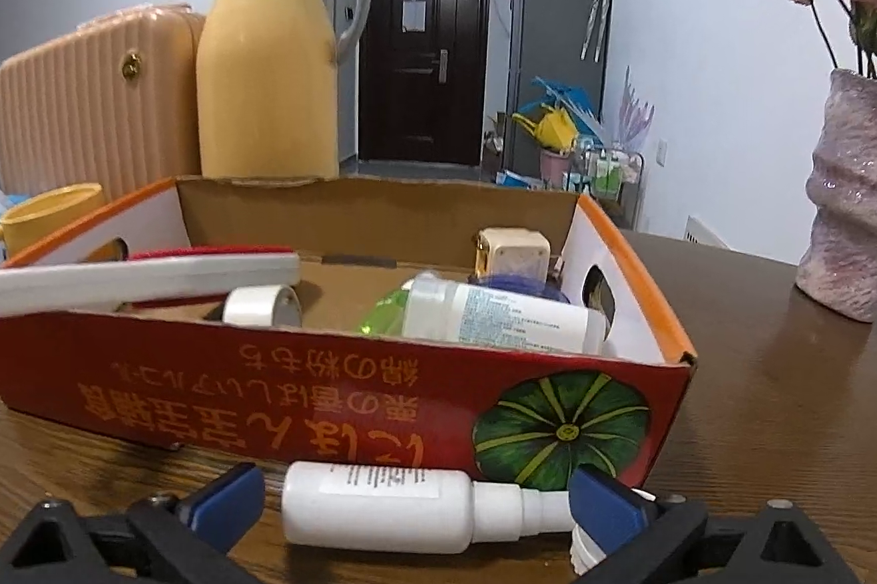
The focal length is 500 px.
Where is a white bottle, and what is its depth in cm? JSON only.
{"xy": [393, 509], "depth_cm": 14.6}
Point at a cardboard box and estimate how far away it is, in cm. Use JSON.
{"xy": [160, 377], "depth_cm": 16.5}
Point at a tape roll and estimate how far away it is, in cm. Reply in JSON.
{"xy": [250, 305], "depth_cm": 21.7}
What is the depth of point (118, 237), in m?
0.296
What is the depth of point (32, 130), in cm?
38.8
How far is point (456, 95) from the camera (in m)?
4.041
